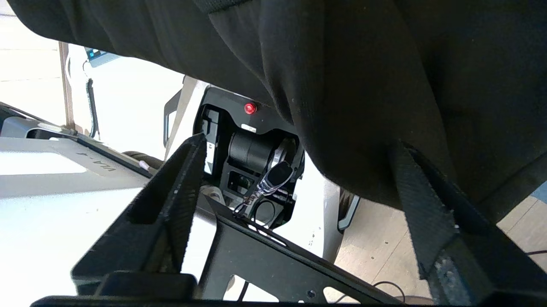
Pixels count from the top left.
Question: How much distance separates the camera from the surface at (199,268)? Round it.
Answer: 28 centimeters

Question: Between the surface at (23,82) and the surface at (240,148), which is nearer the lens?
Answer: the surface at (240,148)

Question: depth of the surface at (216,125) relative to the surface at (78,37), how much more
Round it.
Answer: 42 centimeters

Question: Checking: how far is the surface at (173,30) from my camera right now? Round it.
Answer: 25 centimeters

